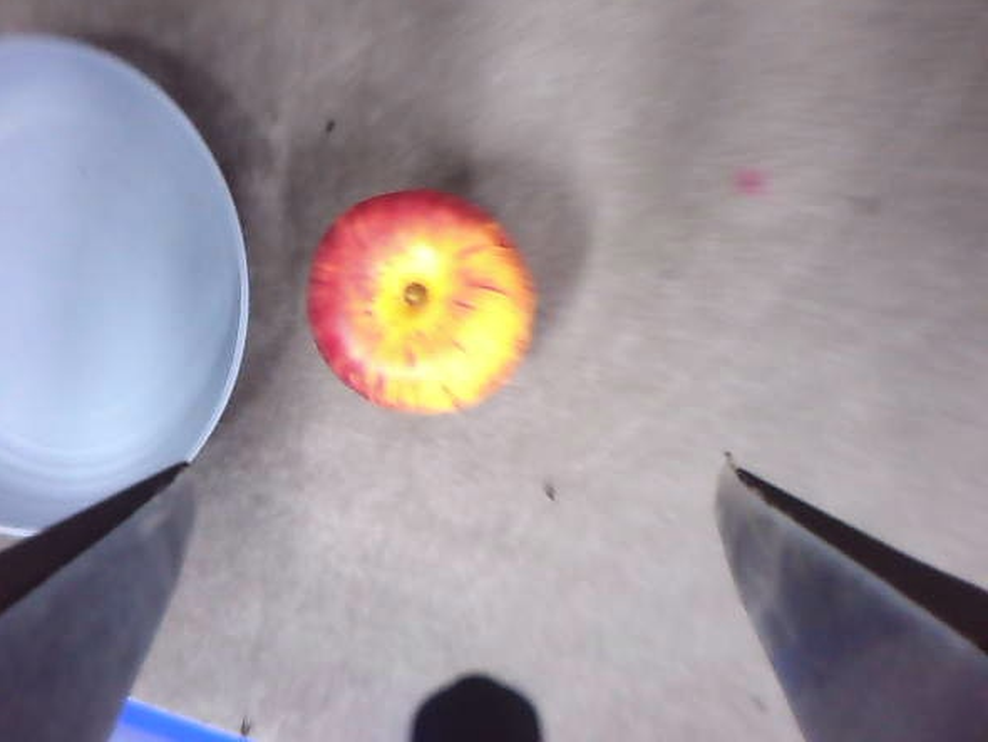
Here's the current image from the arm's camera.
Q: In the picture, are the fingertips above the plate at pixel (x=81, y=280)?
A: No.
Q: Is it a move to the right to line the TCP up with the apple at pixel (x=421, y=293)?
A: no
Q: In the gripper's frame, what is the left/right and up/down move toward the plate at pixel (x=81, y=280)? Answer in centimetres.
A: Shift 16.8 centimetres left and 2.5 centimetres down.
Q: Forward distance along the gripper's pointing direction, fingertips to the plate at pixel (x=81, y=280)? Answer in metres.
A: 0.205 metres ahead.
